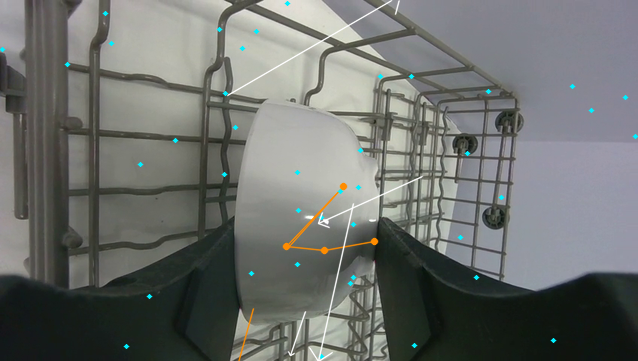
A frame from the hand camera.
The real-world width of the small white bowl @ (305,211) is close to 5.6 cm.
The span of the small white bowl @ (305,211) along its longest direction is 8.7 cm.
